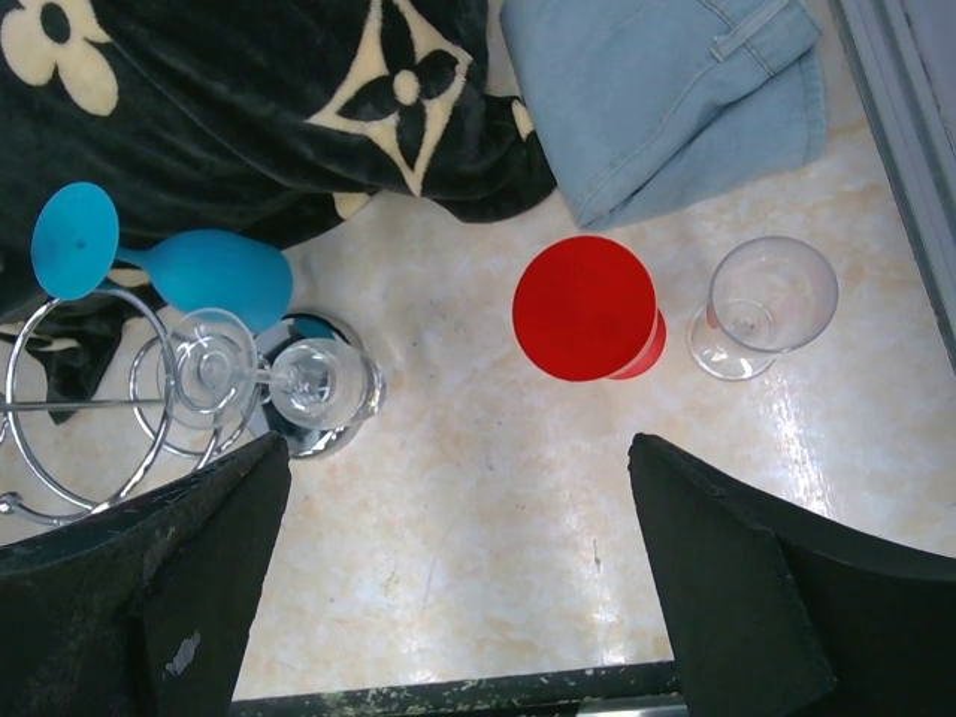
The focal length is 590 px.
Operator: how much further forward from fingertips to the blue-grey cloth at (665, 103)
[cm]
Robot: 35.6
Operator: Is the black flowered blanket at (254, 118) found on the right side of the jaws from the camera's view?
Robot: Nope.
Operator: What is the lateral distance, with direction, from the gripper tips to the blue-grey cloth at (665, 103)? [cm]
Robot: 14.8 to the right
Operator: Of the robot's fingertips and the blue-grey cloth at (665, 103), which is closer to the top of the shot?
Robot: The blue-grey cloth at (665, 103).
